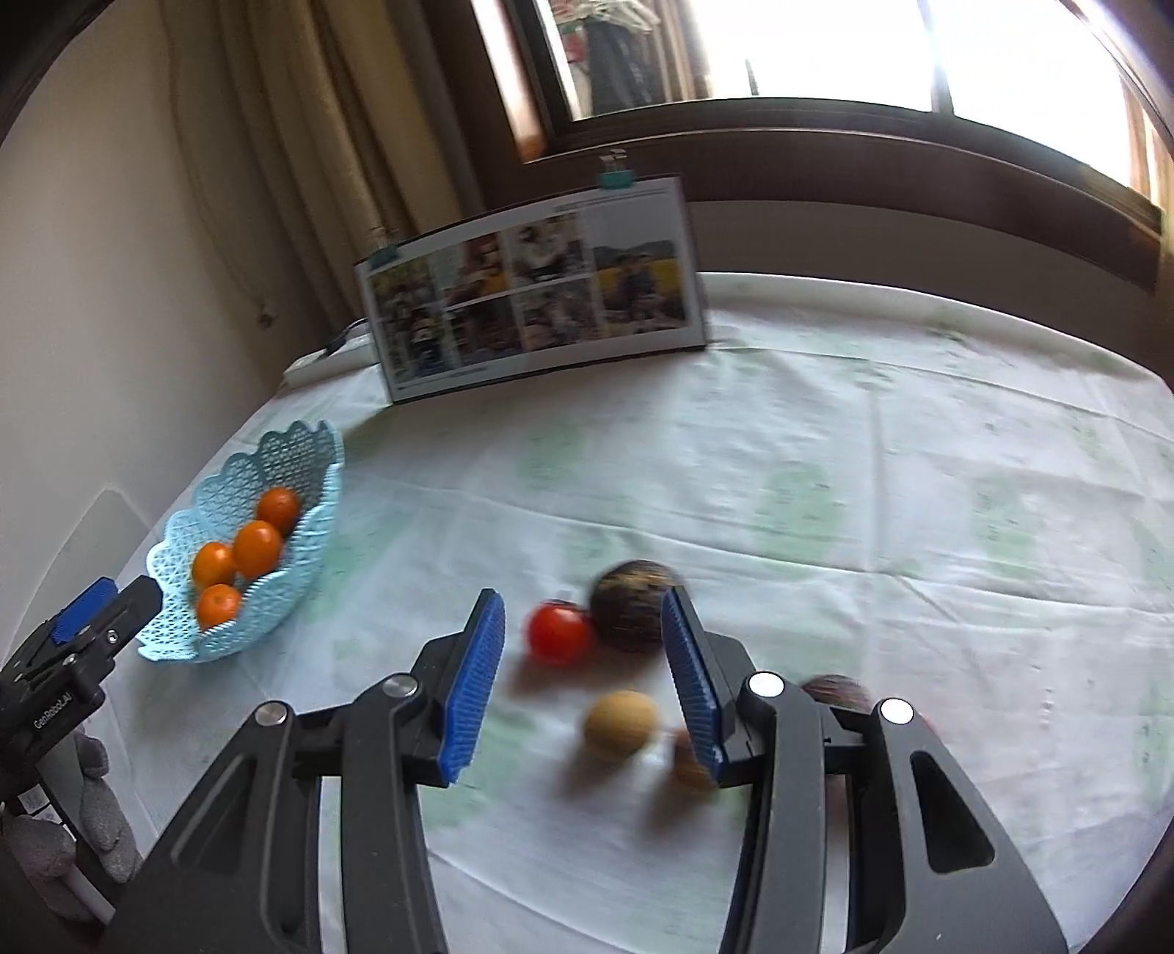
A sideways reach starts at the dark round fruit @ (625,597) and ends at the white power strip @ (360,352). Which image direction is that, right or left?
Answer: left
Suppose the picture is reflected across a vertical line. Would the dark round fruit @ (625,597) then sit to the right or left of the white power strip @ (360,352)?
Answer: left
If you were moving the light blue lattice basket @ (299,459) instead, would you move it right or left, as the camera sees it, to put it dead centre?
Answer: right
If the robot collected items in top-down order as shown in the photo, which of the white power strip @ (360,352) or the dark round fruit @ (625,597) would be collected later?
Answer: the dark round fruit
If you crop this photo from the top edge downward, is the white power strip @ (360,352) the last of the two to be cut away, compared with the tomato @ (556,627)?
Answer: no
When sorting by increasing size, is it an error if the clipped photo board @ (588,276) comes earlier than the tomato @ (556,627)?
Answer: yes
